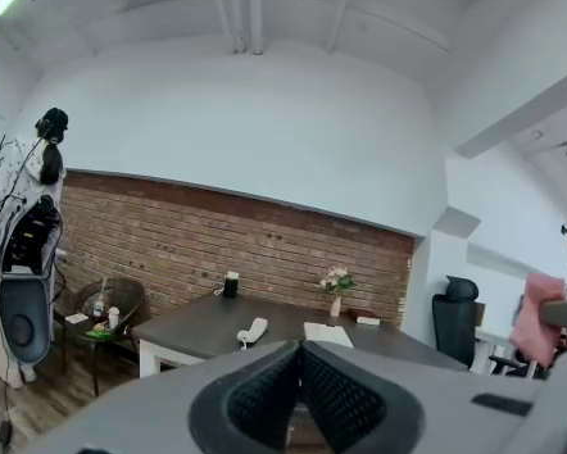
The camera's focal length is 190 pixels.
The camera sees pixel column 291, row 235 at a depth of 1.340 m.
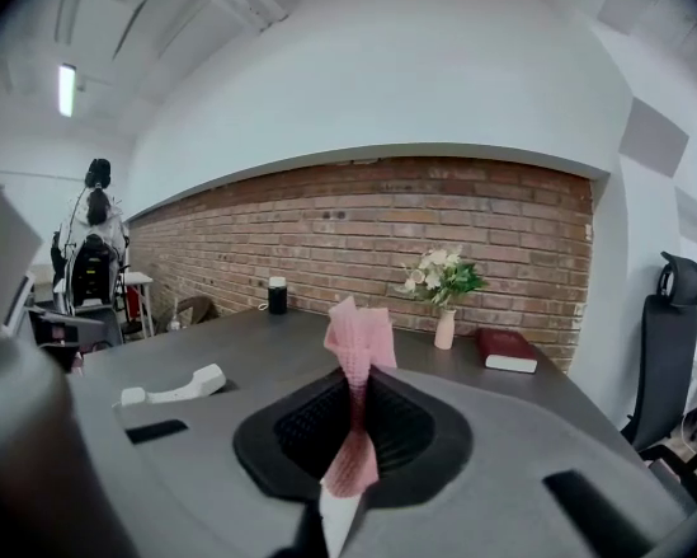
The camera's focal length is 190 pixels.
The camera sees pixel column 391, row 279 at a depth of 0.735 m.
